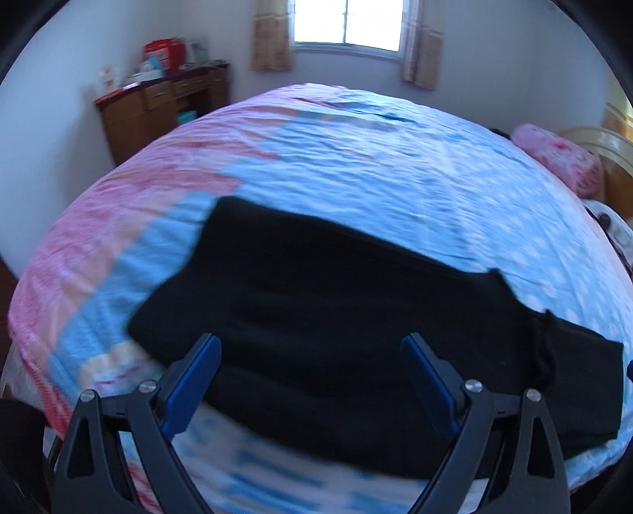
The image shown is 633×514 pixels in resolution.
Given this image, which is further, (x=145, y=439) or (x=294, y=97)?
(x=294, y=97)

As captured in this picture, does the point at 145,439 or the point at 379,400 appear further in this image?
the point at 379,400

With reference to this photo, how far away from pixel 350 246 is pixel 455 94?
2.288 metres

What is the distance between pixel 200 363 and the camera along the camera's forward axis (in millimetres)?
84

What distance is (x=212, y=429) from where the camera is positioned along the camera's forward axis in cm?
9.8

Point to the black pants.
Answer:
(356, 316)

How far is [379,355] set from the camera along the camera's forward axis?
126 millimetres

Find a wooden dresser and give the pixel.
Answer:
[158, 111]

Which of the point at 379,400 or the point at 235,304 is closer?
the point at 379,400

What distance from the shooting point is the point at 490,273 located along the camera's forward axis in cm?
17.5

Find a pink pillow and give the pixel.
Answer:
(558,158)

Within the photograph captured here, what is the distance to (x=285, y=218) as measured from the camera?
0.544ft

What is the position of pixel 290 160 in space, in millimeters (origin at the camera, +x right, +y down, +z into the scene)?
(-26, -156, 317)

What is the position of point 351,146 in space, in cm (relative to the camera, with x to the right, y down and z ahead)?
(7.3, -21.4, 37.6)

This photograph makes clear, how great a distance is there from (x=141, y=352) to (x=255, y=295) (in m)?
0.083

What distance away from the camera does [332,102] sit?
646 mm

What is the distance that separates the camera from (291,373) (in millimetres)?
116

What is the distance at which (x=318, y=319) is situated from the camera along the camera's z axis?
13.8 centimetres

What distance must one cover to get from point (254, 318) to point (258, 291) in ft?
0.058

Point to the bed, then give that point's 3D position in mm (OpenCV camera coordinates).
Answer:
(376, 158), at (109, -181, 351)

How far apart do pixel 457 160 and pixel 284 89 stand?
923 mm
